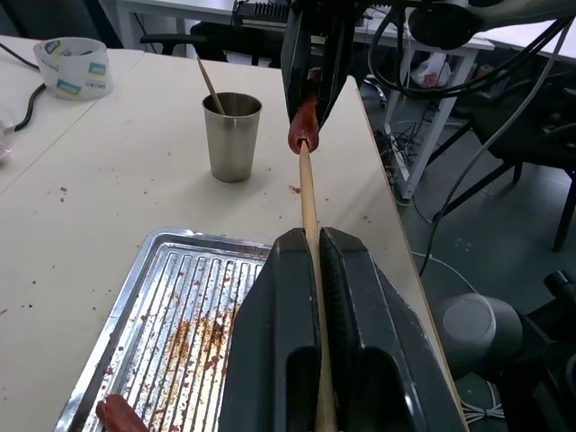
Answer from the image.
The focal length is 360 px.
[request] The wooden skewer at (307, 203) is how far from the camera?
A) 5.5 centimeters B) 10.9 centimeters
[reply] B) 10.9 centimeters
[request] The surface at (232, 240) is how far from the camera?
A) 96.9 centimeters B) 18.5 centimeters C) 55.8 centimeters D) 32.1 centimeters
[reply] D) 32.1 centimeters
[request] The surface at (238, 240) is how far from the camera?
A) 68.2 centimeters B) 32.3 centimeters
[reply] B) 32.3 centimeters
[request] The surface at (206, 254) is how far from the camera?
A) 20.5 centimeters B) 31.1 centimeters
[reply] B) 31.1 centimeters
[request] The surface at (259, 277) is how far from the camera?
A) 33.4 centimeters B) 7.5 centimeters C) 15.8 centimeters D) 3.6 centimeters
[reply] B) 7.5 centimeters
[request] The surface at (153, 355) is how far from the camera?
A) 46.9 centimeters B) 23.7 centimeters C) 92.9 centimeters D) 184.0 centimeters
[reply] B) 23.7 centimeters
